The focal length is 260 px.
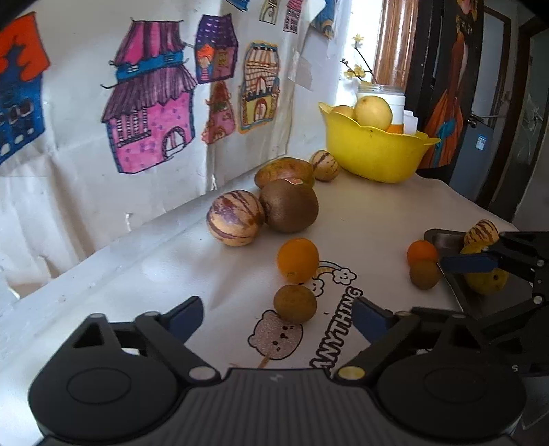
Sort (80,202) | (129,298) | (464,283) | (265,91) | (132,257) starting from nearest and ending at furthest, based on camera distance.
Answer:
(80,202), (129,298), (132,257), (464,283), (265,91)

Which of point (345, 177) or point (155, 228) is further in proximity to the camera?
point (345, 177)

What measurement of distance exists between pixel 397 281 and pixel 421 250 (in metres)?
0.043

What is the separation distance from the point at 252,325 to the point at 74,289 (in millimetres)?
138

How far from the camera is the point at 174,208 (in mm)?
214

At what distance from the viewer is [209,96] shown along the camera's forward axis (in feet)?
0.609

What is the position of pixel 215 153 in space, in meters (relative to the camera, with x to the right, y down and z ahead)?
(-0.057, -0.079, 0.225)

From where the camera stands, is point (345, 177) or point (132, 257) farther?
point (345, 177)

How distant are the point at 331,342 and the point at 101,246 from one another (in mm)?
168

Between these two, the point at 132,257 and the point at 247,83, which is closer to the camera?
the point at 132,257

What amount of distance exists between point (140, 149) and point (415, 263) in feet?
0.831

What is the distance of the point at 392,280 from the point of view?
0.718 ft

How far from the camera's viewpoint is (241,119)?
24.0 centimetres

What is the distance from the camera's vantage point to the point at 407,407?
4.3 cm

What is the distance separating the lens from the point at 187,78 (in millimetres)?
159

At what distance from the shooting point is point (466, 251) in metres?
0.221

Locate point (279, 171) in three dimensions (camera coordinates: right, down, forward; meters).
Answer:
(0.003, -0.076, 0.285)

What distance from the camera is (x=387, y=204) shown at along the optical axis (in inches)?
13.43

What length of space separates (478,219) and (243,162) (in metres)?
0.431

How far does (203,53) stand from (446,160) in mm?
1271

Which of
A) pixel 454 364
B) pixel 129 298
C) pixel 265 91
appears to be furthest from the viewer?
pixel 265 91

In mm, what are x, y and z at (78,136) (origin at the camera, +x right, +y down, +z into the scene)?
(-119, -61, 109)

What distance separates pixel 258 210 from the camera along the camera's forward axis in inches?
8.50
